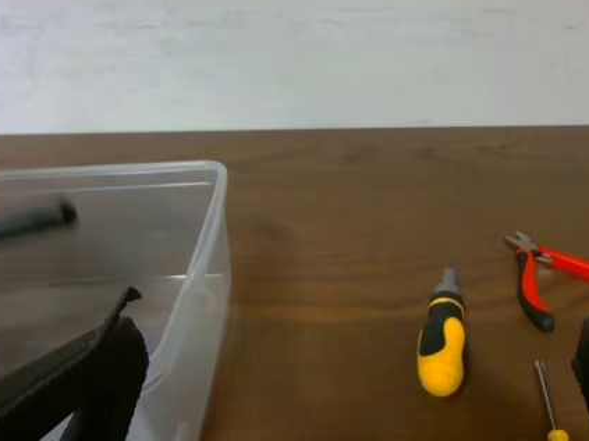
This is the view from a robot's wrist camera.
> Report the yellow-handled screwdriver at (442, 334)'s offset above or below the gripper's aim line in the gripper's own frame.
down by 12.3 cm
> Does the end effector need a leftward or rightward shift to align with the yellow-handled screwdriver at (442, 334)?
right
